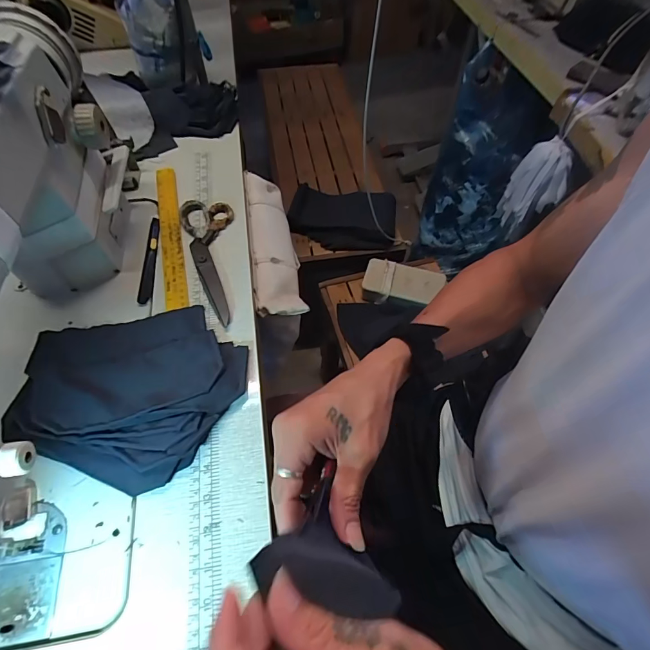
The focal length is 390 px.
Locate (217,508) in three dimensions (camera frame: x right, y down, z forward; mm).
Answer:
(-93, 158, 336)

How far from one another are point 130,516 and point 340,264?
0.692 m

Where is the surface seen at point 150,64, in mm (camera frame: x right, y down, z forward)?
(-272, -406, 608)

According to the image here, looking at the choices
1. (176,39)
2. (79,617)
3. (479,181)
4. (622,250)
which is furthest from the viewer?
(479,181)

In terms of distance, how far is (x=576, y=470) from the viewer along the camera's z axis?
11.28 inches

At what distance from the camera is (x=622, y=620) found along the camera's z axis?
300 millimetres

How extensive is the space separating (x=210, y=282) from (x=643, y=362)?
1.314ft

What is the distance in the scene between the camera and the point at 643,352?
234mm

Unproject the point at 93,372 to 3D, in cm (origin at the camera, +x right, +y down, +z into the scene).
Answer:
(-22.7, 4.6, 38.3)

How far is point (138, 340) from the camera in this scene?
41.6cm

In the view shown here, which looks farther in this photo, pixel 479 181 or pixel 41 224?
pixel 479 181

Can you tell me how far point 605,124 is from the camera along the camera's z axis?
0.636 meters

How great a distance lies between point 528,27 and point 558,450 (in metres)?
0.976

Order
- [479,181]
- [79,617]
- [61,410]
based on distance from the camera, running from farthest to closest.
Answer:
[479,181] → [61,410] → [79,617]

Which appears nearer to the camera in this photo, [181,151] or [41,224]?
[41,224]

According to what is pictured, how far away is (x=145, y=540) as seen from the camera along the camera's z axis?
1.060 ft

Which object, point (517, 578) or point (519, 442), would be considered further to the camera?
point (517, 578)

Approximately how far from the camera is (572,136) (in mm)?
674

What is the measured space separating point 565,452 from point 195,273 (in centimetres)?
40.9

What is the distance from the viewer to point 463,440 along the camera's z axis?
51.8 centimetres

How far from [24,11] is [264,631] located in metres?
0.562

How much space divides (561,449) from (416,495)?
0.266 metres

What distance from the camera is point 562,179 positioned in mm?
721
